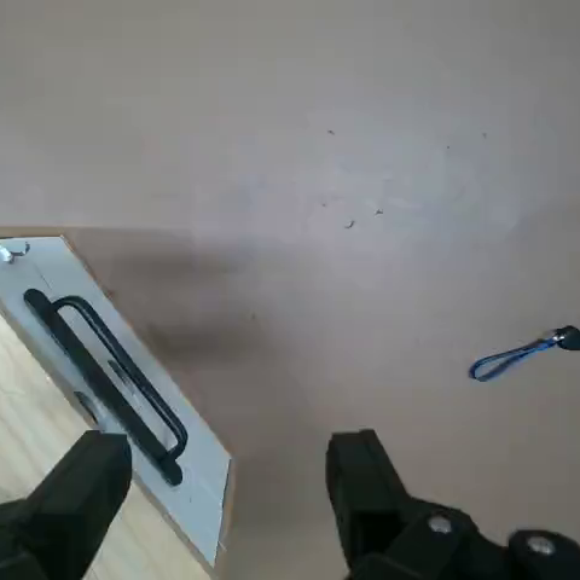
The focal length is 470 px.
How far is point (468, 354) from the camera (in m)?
0.545
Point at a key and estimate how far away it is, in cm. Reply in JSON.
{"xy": [573, 341], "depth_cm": 53.7}
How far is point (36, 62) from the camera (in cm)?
50.5
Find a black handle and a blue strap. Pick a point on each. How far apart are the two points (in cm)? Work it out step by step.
Black handle: at (164, 458), depth ~ 39.8 cm
Blue strap: at (516, 355), depth ~ 54.4 cm
Offset in the image plane ~ 38.8 cm
Depth offset = 54.4 - 39.8 = 14.6 cm
Total distance = sqrt(offset in the image plane**2 + depth offset**2) = sqrt(38.8**2 + 14.6**2) = 41.5 cm
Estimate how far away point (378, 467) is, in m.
0.117
